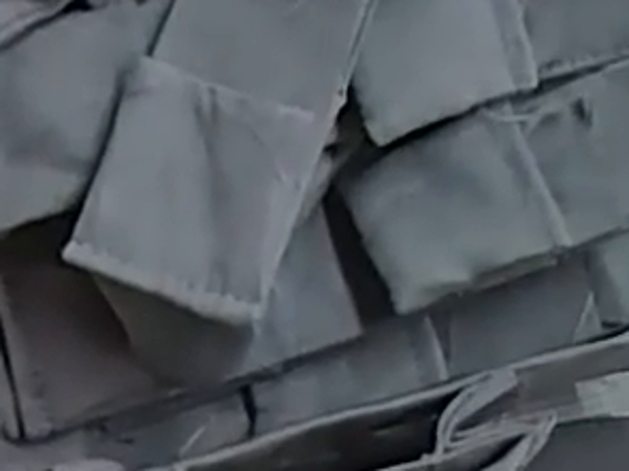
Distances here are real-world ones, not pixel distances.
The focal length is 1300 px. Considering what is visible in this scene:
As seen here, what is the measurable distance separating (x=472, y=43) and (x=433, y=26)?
0.037ft

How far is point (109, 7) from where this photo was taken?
0.33 m

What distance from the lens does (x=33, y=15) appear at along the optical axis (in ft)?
1.04

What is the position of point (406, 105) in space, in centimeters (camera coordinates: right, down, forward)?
(2.3, -3.3, 33.2)

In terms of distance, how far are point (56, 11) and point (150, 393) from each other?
0.324ft

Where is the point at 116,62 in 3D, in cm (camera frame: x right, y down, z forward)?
(-4.7, -4.2, 32.6)

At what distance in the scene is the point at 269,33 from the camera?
32.1 centimetres

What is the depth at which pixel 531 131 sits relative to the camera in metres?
0.35

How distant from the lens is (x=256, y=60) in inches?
12.44

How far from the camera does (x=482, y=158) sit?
34.2 cm

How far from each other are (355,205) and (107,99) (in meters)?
0.07

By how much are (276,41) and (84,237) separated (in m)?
0.07

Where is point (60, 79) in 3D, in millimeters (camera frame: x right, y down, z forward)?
(-60, -37, 321)

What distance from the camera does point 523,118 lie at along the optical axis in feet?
1.14

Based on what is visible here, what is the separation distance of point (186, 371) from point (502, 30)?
120 millimetres

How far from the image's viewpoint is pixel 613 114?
0.35 metres

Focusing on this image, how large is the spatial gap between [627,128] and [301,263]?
0.311 feet

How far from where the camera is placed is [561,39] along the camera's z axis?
357mm
